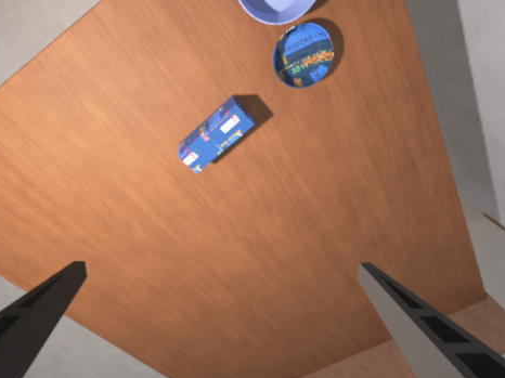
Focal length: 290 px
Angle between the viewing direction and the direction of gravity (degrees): 34°
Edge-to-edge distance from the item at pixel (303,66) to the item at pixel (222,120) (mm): 65 mm
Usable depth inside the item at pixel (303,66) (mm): 23 mm
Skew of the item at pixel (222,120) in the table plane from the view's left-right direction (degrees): 39°
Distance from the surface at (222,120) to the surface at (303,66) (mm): 144 mm
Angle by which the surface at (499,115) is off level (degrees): 90°
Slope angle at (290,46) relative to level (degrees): 0°
